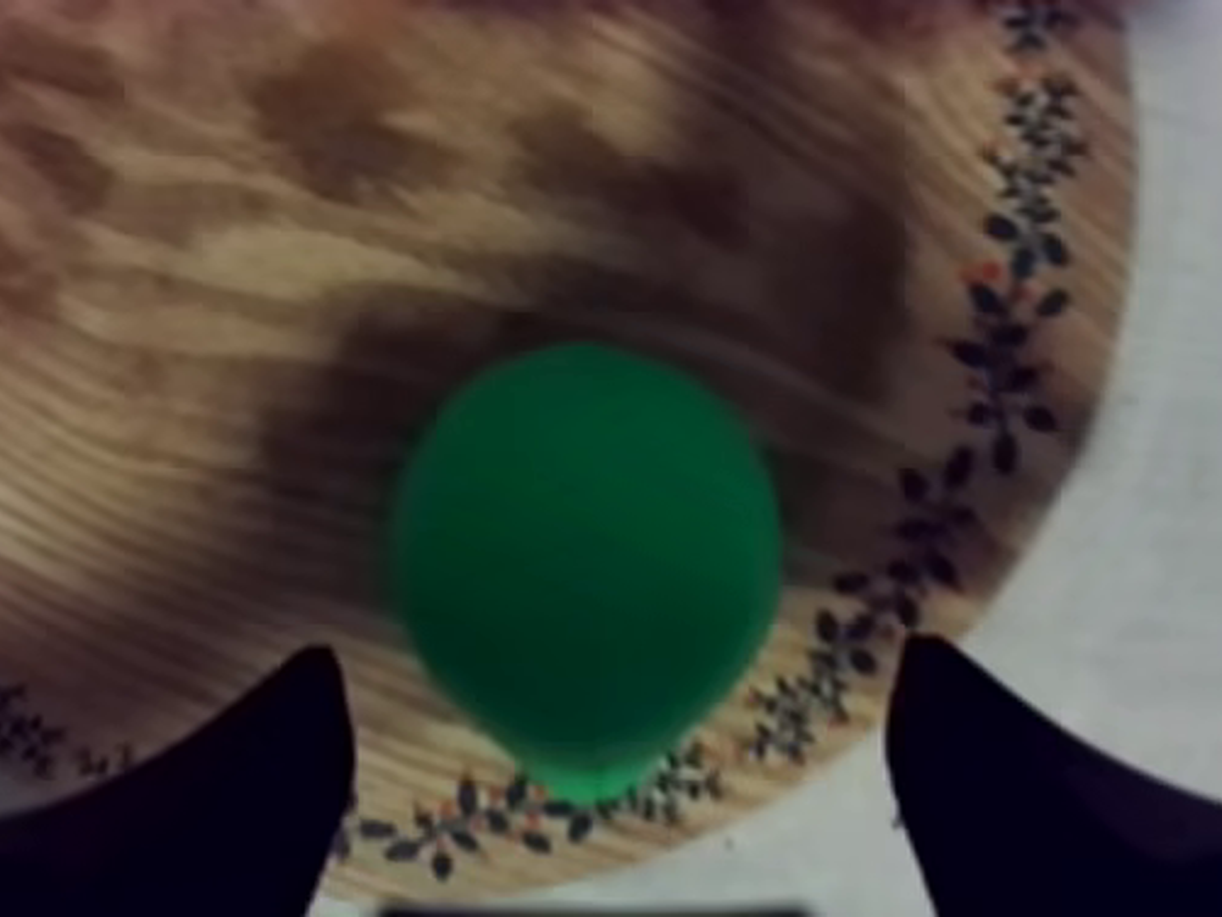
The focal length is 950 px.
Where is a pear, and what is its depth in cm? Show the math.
Location: (581, 559)
Opposite edges: (437, 411), (730, 687)
Apparent size = sqrt((730 - 437)^2 + (687 - 411)^2) = 403 px
Physical size ≈ 5.8 cm
Distance from the camera = focal length * physical size / apparent size = 950 * 5.8 / 403 = 13.7 cm
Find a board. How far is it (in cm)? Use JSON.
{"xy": [130, 293], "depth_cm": 15.3}
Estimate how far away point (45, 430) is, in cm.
15.9
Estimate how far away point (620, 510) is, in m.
0.12
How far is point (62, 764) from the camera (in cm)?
17.7
